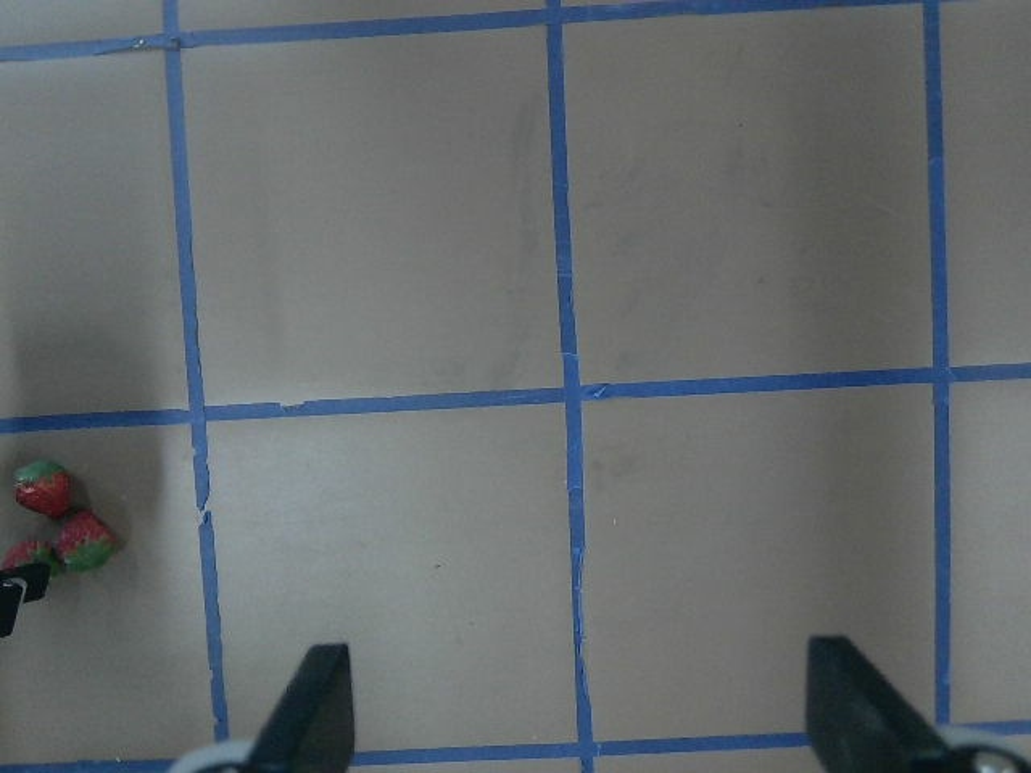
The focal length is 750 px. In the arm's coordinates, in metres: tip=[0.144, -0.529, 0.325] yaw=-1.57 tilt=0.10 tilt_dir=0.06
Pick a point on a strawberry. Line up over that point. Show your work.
Strawberry: pixel (41, 482)
Going straight down, the gripper lands at: (546, 477)
Error right in the picture: about -0.315 m
Error up in the picture: about 0.007 m
Picture right, in the arm's axes = (cos(yaw), sin(yaw)) = (cos(-1.57), sin(-1.57)) = (0.001, -1.000)
Picture up, in the arm's axes = (-sin(yaw), cos(yaw)) = (1.000, 0.001)
Move = error right * picture right + error up * picture up = -0.315 * (0.001, -1.000) + 0.007 * (1.000, 0.001) = (0.007, 0.315) m
Target = tip + move = (0.144, -0.529) + (0.007, 0.315) = (0.151, -0.214) m
Distance to move = sqrt(0.007^2 + 0.315^2) = 0.315 m
Lined up before moving (within 0.02 m)? 0.315 >= 0.02, so no
